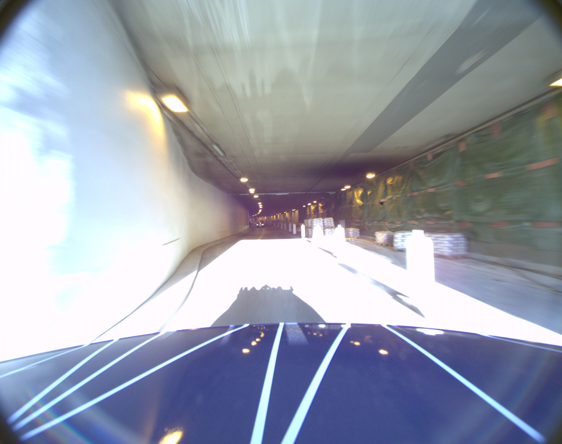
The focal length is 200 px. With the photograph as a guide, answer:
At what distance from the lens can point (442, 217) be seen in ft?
26.3

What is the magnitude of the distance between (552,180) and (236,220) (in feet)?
76.7

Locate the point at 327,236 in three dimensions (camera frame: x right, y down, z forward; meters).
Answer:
(3.65, 1.00, 15.99)

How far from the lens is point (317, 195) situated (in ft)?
75.7

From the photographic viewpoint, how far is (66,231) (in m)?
2.16

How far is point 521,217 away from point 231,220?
67.5 ft

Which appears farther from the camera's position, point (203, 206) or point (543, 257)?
point (203, 206)

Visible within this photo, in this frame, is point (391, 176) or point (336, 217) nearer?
point (391, 176)

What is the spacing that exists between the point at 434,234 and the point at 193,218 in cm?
1200

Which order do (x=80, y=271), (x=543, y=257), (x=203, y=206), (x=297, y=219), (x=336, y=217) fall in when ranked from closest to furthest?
(x=80, y=271)
(x=543, y=257)
(x=203, y=206)
(x=336, y=217)
(x=297, y=219)

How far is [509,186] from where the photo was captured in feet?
18.4

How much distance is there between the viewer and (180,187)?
25.4 feet

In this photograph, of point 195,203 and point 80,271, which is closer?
point 80,271

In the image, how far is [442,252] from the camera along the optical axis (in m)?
6.88

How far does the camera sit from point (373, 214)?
541 inches

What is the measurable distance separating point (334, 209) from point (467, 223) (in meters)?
15.9

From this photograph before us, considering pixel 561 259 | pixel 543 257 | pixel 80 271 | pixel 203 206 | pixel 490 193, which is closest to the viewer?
pixel 80 271

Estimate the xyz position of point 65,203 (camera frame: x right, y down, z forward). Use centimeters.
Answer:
(-237, -22, 216)

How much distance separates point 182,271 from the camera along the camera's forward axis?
6605mm

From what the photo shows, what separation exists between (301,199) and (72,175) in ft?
81.9

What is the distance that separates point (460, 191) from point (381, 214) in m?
5.34

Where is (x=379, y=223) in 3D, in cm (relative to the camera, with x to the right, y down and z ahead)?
(643, -5, 1306)

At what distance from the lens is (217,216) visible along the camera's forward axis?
16373 millimetres
